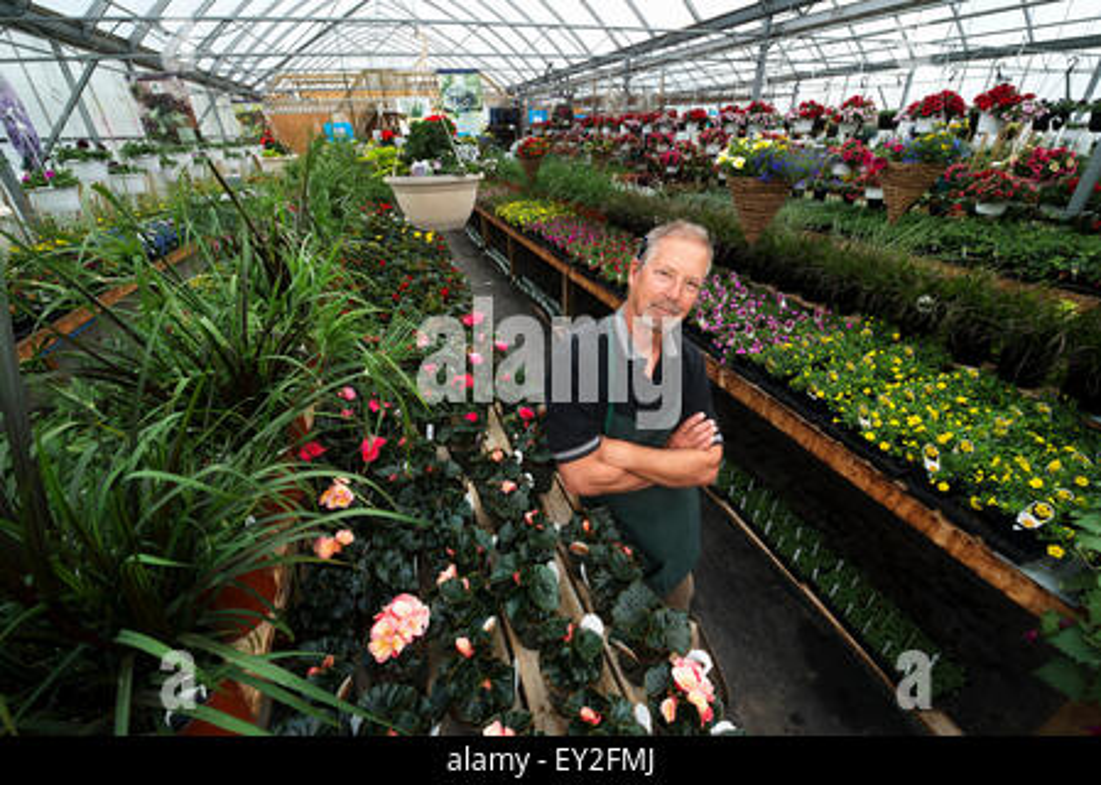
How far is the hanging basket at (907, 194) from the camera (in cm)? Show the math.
Opposite edges: (940, 165), (887, 219)
Real size ≈ 38.1 cm
Size in pixels = √((940 - 887)² + (219 - 165)²) = 76 px
Focal length ≈ 470 px
Distance from the camera = focal length × real size / size in pixels = 470 × 38.1 / 76 = 235.6 cm
